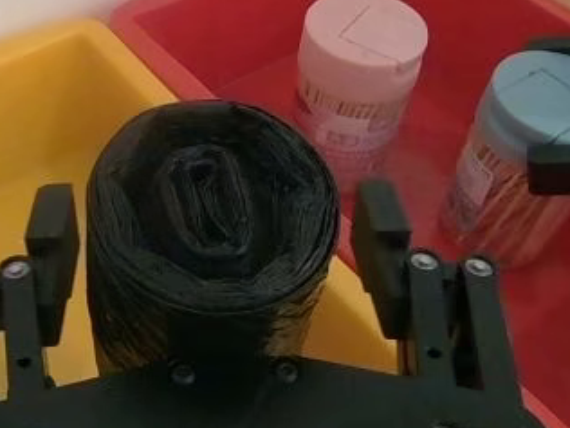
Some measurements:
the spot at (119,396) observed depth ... 5 inches
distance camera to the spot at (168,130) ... 6 inches
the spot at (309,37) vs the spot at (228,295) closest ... the spot at (228,295)
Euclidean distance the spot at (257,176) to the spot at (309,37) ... 6 inches
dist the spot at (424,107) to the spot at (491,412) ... 11 inches
